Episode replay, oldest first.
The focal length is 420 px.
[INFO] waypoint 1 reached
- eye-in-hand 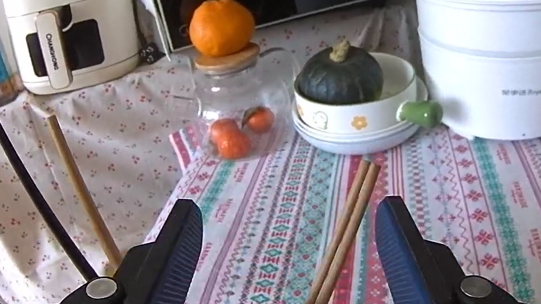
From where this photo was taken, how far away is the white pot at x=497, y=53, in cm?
Estimated at 40.0 cm.
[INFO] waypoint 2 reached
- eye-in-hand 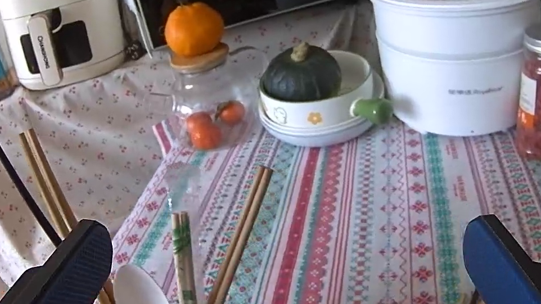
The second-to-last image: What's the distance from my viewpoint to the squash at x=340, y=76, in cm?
The depth is 47.9 cm.
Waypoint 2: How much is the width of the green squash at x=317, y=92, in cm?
Close to 10.2 cm.
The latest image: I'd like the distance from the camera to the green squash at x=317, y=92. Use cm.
I'd say 52.2 cm.
